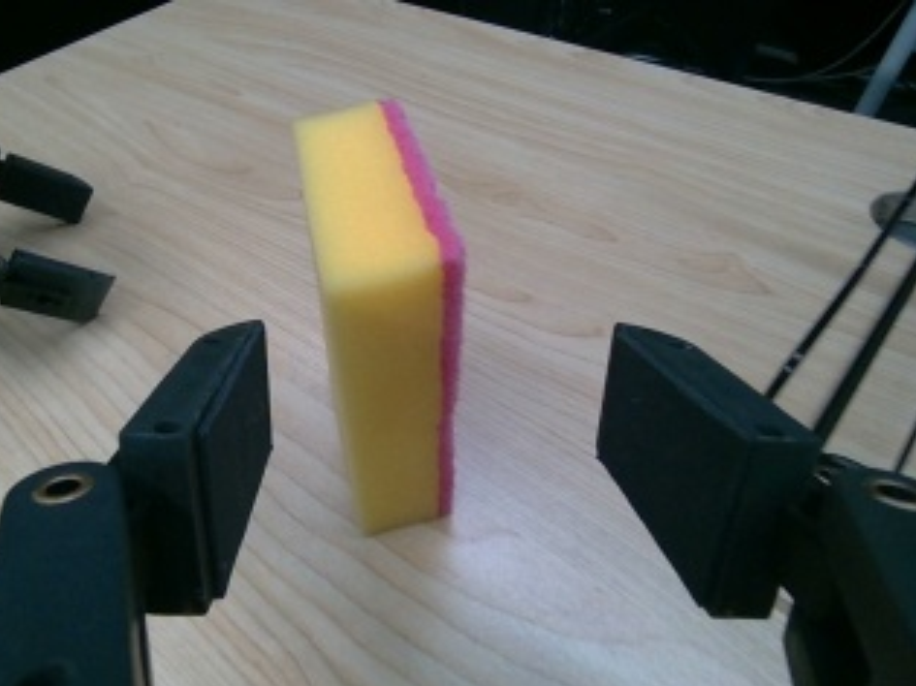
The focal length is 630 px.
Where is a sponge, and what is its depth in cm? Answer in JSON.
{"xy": [382, 312], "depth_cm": 13.0}
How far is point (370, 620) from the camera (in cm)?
18.5
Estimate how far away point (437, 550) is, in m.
0.198
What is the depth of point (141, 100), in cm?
41.9
